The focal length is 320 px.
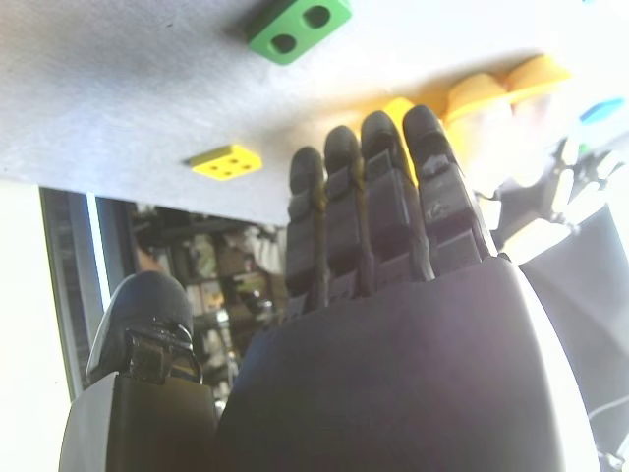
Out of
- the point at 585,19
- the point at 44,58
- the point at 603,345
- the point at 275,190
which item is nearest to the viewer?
the point at 44,58

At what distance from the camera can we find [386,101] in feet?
0.74

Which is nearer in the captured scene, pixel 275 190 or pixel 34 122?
pixel 34 122

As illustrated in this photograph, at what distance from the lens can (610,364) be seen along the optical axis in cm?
56.3

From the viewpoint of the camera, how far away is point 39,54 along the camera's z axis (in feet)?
0.41

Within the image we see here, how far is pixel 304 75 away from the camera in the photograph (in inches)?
7.01

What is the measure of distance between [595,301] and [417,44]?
2.151ft

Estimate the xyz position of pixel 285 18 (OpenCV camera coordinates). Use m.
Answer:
(-0.020, -0.093, 0.129)

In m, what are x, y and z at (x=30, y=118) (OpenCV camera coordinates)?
(-0.150, -0.065, 0.155)

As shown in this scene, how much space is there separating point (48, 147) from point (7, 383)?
0.28 m

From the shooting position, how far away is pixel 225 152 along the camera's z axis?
0.754ft

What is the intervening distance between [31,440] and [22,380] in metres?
0.06

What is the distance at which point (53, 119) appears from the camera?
16.1 centimetres

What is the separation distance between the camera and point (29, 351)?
0.33 m

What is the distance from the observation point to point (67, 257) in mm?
391

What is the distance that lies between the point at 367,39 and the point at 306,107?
0.06 meters

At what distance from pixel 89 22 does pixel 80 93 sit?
4.5 cm

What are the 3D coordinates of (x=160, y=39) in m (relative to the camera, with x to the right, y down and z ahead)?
(-0.073, -0.087, 0.132)

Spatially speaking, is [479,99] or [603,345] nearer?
[479,99]

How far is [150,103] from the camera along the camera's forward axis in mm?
168

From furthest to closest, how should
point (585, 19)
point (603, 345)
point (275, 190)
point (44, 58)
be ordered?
point (603, 345) > point (275, 190) > point (585, 19) > point (44, 58)

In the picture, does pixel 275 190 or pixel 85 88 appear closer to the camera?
pixel 85 88

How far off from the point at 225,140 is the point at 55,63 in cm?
10.1
